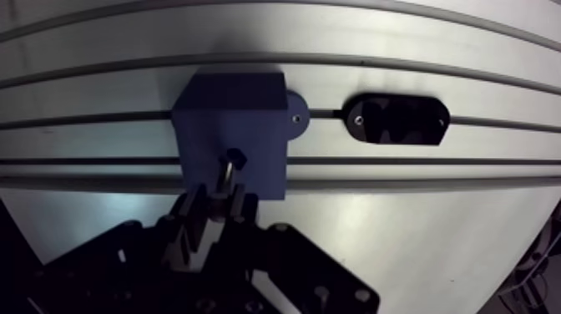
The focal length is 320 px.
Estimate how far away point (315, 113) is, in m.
0.281
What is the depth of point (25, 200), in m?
0.314
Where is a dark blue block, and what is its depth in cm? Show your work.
Pixel: (229, 113)
Opposite edges: (176, 136), (287, 136)
Apparent size = 287 - 176 = 111 px
Actual size ≈ 7.4 cm
Depth = focal length * actual size / apparent size = 320 * 7.4 / 111 = 21.3 cm
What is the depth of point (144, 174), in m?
0.311
